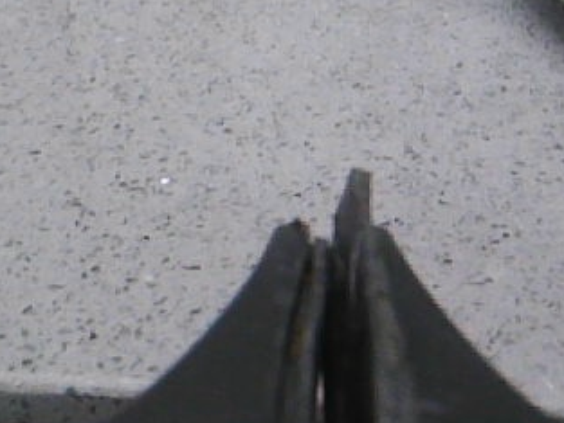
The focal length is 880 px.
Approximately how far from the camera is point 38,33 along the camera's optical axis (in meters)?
0.313

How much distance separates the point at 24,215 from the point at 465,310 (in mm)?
113

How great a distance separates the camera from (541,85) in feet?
0.969

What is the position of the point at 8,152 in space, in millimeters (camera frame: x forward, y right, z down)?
(254, -76, -17)

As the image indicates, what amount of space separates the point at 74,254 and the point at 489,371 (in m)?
0.154

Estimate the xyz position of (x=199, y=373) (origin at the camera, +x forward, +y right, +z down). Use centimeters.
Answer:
(8.2, -0.7, 1.4)

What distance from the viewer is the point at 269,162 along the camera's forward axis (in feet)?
0.832

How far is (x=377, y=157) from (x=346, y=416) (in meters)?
0.161

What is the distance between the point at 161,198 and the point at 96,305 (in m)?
0.040

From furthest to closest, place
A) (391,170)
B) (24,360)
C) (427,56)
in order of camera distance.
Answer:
(427,56) → (391,170) → (24,360)

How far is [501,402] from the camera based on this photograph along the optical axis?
0.076 m

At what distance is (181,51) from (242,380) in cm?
23.9

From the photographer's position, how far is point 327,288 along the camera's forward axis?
0.396 feet

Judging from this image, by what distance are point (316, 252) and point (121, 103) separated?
0.169 m

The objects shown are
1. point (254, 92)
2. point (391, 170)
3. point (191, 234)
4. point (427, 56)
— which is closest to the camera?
point (191, 234)

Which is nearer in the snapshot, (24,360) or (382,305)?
(382,305)

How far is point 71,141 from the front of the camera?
260 millimetres

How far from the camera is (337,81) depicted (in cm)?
29.3

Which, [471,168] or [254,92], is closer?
[471,168]

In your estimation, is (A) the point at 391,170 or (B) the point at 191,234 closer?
(B) the point at 191,234

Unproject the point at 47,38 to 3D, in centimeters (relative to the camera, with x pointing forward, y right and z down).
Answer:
(31.1, -8.2, -6.1)

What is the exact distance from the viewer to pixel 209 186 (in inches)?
9.59

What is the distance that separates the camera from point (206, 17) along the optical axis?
0.328 metres
